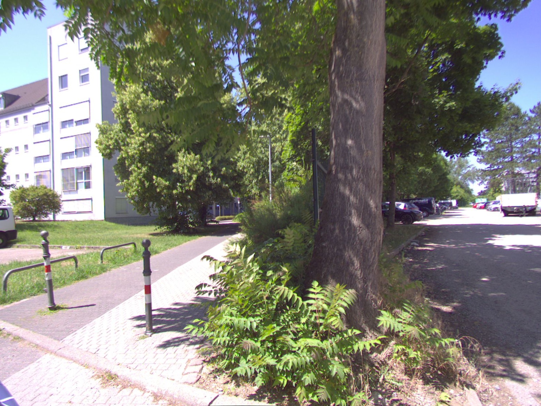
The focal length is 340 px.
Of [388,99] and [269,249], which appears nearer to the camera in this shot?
[388,99]

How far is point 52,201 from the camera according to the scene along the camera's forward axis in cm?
2836

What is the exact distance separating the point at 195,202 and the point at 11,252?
28.1 ft

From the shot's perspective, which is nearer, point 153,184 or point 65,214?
point 153,184

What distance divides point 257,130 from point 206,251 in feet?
25.3

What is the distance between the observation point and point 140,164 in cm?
1733

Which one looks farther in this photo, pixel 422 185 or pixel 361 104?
pixel 422 185

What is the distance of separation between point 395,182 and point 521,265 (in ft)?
29.3

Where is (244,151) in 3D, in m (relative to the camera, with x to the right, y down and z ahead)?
(-1.49, -2.83, 19.08)

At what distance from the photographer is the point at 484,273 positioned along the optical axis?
6952mm

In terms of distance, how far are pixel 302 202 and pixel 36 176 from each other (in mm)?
38075

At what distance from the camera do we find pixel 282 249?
5374mm

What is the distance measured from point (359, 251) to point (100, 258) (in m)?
6.30

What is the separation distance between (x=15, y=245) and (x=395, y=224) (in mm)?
18037

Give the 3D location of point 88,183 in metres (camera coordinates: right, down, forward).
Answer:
(-18.53, -1.95, 33.14)

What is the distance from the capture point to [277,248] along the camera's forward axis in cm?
523

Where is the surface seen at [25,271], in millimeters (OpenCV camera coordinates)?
(-5398, 1462, 7086)

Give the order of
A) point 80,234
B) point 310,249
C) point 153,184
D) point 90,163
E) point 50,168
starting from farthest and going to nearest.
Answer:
point 50,168
point 90,163
point 80,234
point 153,184
point 310,249

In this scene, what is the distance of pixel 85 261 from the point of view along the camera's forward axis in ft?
27.7

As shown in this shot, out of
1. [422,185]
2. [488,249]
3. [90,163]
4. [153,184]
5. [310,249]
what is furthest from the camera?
[422,185]

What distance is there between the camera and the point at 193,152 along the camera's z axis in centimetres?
1849

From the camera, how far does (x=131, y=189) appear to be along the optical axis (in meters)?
17.3

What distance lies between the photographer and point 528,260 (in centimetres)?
830
